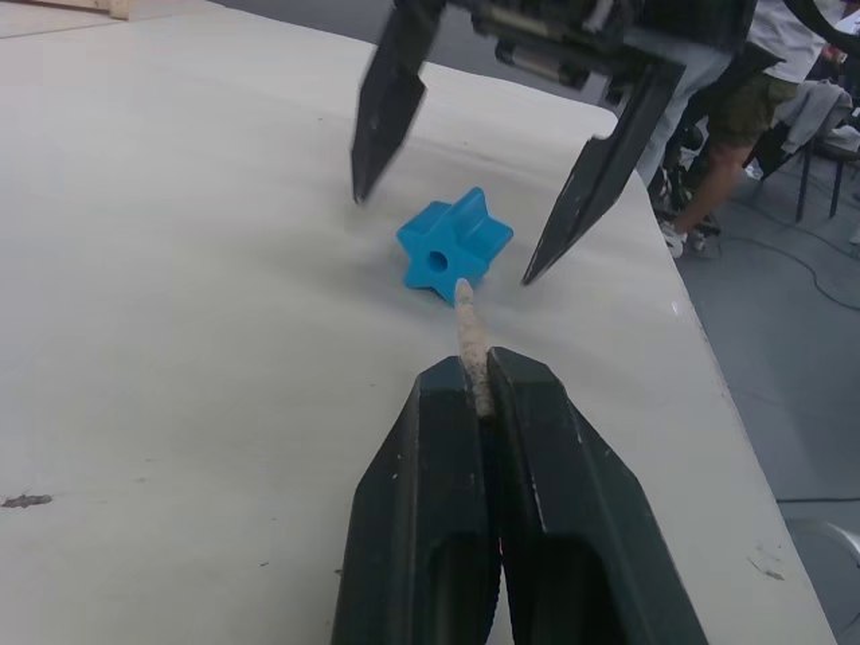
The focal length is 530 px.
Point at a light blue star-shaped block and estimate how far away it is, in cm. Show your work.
Location: (452, 241)
Opposite edges: (406, 286), (486, 210)
Size in pixels = √((486 - 406)² + (286 - 210)²) = 110 px
True size ≈ 3.7 cm
Depth = focal length · true size / size in pixels = 530 · 3.7 / 110 = 17.8 cm
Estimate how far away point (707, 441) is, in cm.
15.1
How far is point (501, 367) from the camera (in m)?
0.082
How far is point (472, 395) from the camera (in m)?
0.075
